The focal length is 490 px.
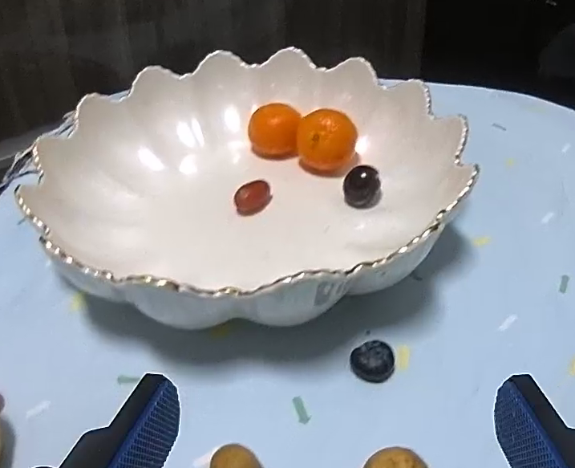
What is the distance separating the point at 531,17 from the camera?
52.1 centimetres

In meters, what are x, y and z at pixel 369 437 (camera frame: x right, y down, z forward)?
(0.036, 0.094, 0.211)

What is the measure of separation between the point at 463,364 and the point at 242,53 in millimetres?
549

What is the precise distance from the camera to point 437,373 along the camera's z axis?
0.776 feet

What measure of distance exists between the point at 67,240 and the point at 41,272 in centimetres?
6.1

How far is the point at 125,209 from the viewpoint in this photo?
0.341 meters

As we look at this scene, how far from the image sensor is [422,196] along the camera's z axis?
310 mm

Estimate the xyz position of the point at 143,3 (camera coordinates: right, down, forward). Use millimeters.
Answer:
(-185, -286, 553)

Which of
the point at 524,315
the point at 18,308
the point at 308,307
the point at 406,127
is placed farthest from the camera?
the point at 406,127

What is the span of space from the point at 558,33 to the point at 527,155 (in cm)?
23.2

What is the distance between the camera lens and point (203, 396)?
0.769 feet

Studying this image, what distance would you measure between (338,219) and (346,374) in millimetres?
119

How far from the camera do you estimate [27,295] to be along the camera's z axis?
29.0cm

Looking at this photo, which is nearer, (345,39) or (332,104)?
(332,104)

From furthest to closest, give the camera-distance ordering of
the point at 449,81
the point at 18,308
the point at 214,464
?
the point at 449,81 → the point at 18,308 → the point at 214,464

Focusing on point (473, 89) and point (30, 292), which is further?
point (473, 89)

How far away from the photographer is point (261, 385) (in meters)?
0.238

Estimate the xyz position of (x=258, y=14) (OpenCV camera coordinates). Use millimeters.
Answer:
(-44, -300, 630)

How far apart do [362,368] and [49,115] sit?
53.8 cm

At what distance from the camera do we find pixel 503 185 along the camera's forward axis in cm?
35.9

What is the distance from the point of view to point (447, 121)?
12.34 inches

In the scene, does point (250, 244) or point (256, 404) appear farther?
point (250, 244)

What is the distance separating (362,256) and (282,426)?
118 mm
